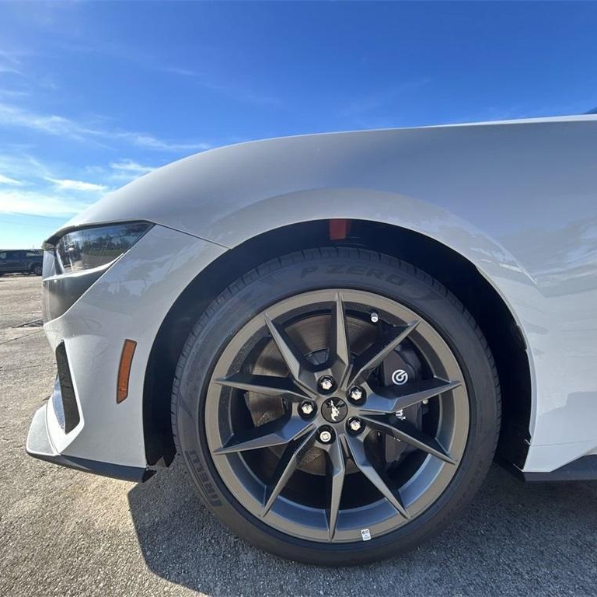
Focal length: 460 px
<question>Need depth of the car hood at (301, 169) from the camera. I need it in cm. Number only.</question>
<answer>93.8</answer>
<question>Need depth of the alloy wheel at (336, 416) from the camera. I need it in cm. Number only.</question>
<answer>97.8</answer>
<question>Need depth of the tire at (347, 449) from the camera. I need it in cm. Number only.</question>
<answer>98.1</answer>
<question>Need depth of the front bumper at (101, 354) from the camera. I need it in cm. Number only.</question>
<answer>95.1</answer>
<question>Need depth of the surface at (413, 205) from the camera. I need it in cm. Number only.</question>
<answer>91.8</answer>
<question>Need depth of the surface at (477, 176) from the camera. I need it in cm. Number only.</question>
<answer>91.9</answer>
